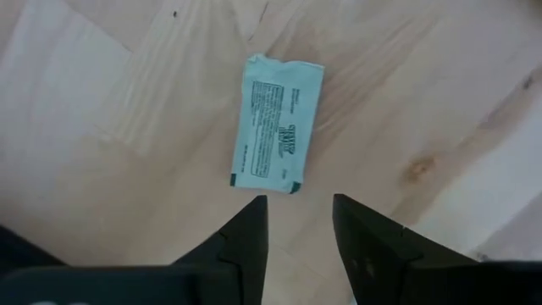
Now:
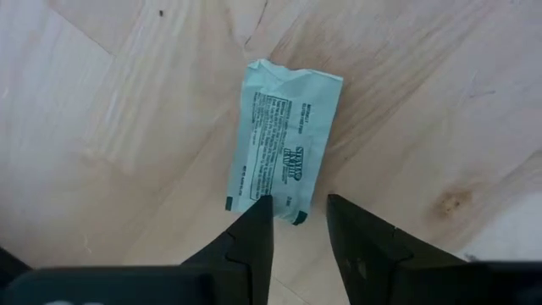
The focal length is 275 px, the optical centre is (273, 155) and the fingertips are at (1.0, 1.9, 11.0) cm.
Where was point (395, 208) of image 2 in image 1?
[373, 176]
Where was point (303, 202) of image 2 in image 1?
[297, 174]
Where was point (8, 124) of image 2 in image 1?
[26, 113]
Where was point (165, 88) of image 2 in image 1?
[177, 78]
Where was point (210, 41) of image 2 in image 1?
[217, 38]
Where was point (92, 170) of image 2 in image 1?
[108, 153]
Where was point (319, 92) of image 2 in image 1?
[306, 79]
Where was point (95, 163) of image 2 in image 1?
[111, 146]
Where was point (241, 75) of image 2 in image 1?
[243, 67]
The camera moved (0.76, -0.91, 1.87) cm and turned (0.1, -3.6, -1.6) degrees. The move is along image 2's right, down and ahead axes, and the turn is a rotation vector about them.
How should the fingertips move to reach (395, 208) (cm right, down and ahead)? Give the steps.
Same point in image 1: (373, 176)
Lens distortion: small
Corrected for the turn = (373, 176) rotated by (-0.1, 3.6, 1.6) degrees = (392, 180)
Shift in y = 180 - 208 = -28 px
Pixels from centre = 180 - 155 = 25 px
Depth = (focal length × move down - pixels from centre × move ahead) / shift = (275 × (-0.91) - 25 × 1.87) / (-28) = (-250.25 - 46.75) / (-28) = -297 / (-28) = 10.6 cm
Right of the camera = (x - centre x) × depth / focal length = (395 - 273) × 10.6 / 275 = 4.7 cm
Down from the camera = (y - centre y) × depth / focal length = (208 - 155) × 10.6 / 275 = 2.0 cm
Offset = (right, down, depth) - fingertips = (4.7, 2.0, 10.6) - (1.0, 1.9, 11.0) = (3.7, 0.1, -0.4) cm
Between the fingers? maybe
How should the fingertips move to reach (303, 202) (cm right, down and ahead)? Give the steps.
Same point in image 1: (297, 174)
Lens distortion: small
Corrected for the turn = (297, 174) rotated by (-0.1, 3.6, 1.6) degrees = (314, 176)
Shift in y = 176 - 202 = -26 px
Pixels from centre = 176 - 155 = 21 px
Depth = (focal length × move down - pixels from centre × move ahead) / shift = (275 × (-0.91) - 21 × 1.87) / (-26) = (-250.25 - 39.27) / (-26) = -289.52 / (-26) = 11.1 cm
Right of the camera = (x - centre x) × depth / focal length = (303 - 273) × 11.1 / 275 = 1.2 cm
Down from the camera = (y - centre y) × depth / focal length = (202 - 155) × 11.1 / 275 = 1.9 cm
Offset = (right, down, depth) - fingertips = (1.2, 1.9, 11.1) - (1.0, 1.9, 11.0) = (0.2, 0.0, 0.1) cm
Between the fingers? yes
